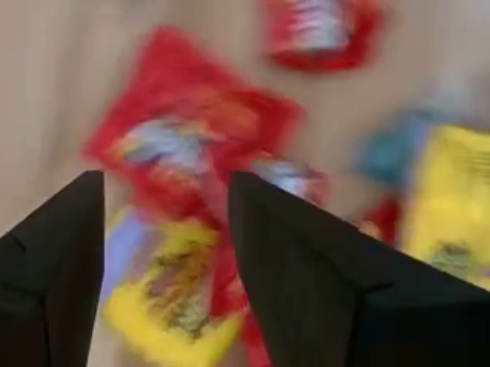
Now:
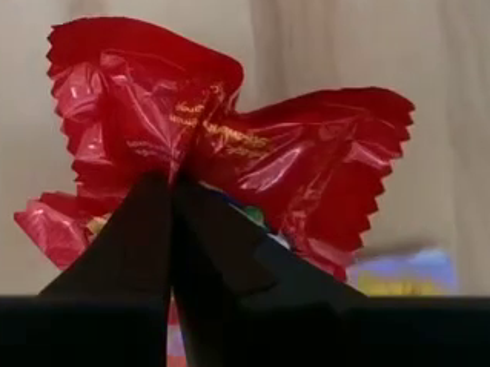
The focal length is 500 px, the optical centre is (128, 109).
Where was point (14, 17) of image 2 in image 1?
[31, 43]
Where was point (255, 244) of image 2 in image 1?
on the gripper
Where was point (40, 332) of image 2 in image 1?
on the gripper
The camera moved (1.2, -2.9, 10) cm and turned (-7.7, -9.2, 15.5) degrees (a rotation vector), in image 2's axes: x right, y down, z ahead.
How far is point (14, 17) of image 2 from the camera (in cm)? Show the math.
Match in image 1: (31, 43)
Lens distortion: small
With the camera's turn undone = (31, 43) rotated by (7.7, 9.2, -15.5) degrees = (87, -6)
Parallax in x = 87 - 14 = 73 px
Pixels from centre = 87 - 128 = -41 px
Depth = (focal length · move right - pixels from centre · move ahead) / parallax = (500 · 1.2 - (-41) · 10) / 73 = (600 - (-410)) / 73 = 1010 / 73 = 13.8 cm
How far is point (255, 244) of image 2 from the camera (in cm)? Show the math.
Match in image 1: it moves with the camera, so can't triangulate
Depth by eye ≈ 7.1 cm
